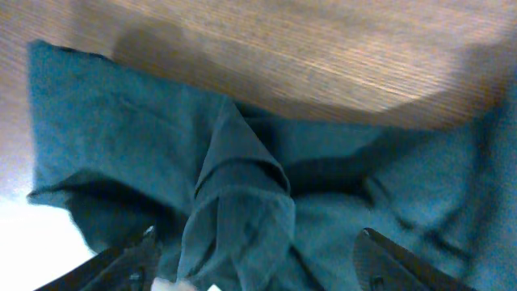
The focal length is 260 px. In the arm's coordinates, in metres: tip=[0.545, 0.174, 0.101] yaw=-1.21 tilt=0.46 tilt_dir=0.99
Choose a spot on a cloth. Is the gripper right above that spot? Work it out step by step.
Cloth: at (259, 187)
Spot straight below the gripper: (281, 203)
Gap right in the image ≈ -0.007 m
Gap up in the image ≈ 0.013 m
Image right, in the arm's axes = (cos(yaw), sin(yaw)) = (cos(-1.21), sin(-1.21)) = (0.353, -0.936)
Image up, in the arm's axes = (-sin(yaw), cos(yaw)) = (0.936, 0.353)
Move = gap right × image right + gap up × image up = -0.007 × (0.353, -0.936) + 0.013 × (0.936, 0.353) = (0.010, 0.011) m
Target = tip + move = (0.545, 0.174) + (0.010, 0.011) = (0.555, 0.185) m
Distance to move = √(0.010² + 0.011²) = 0.015 m
Lined up (within 0.02 m)? 0.015 < 0.02, so yes
